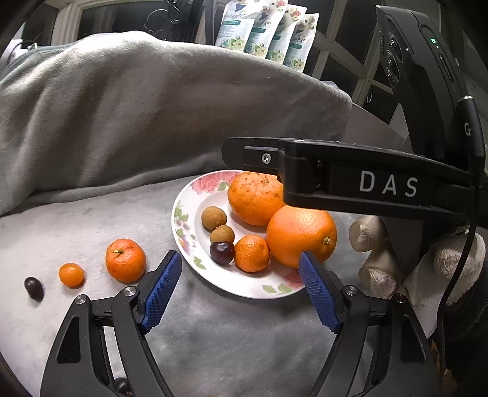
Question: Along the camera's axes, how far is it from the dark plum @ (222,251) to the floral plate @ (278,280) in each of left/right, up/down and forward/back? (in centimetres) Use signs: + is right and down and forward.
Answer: (+5.3, +3.1, +0.1)

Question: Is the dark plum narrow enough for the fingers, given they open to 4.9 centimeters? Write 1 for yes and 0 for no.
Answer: 1

